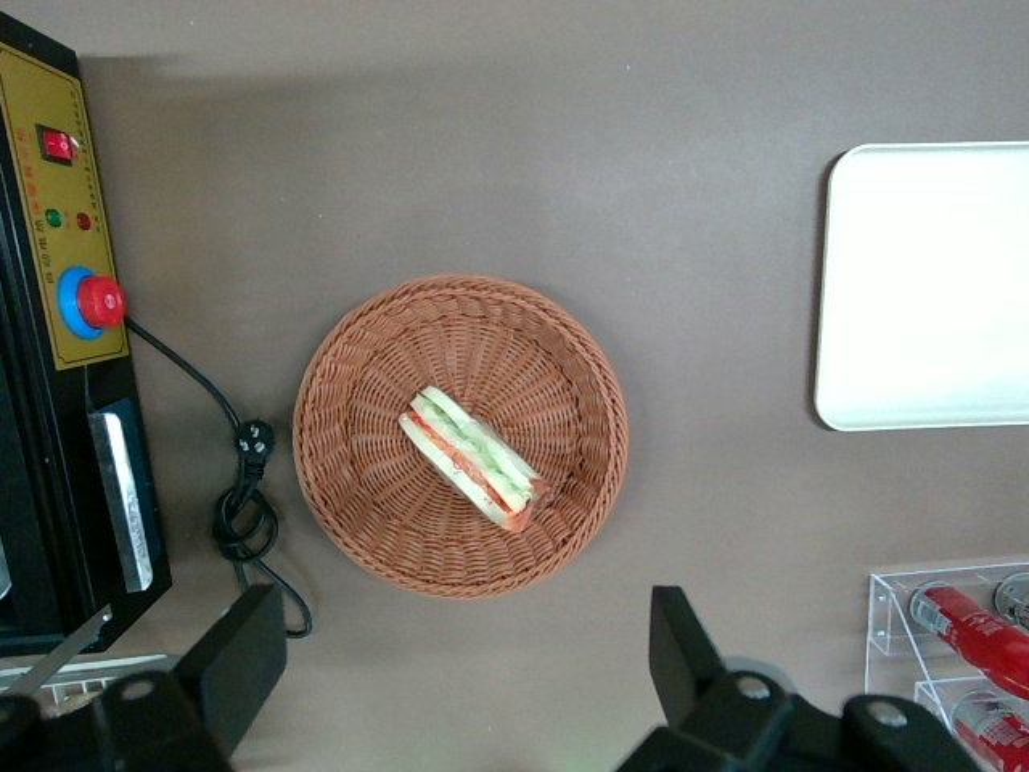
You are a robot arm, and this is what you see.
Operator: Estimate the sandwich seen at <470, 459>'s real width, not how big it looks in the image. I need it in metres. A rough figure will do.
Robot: 0.05 m
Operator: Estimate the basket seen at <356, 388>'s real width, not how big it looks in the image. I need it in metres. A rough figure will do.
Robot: 0.29 m
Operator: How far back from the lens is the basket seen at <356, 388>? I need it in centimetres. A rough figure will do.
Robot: 57 cm
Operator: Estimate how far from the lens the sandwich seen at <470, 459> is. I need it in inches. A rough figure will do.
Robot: 20 in
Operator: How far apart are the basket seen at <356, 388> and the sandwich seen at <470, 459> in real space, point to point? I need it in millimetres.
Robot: 139 mm
